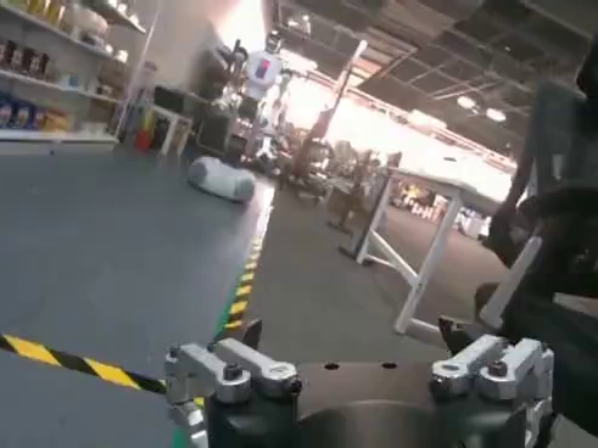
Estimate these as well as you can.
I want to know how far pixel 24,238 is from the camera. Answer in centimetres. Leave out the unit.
155.1
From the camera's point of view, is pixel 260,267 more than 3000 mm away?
No.
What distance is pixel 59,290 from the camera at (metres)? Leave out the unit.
1.271
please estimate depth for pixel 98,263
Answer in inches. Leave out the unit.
60.9
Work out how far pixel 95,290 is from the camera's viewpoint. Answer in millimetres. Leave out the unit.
1346
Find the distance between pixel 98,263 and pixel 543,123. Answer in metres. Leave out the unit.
1.510
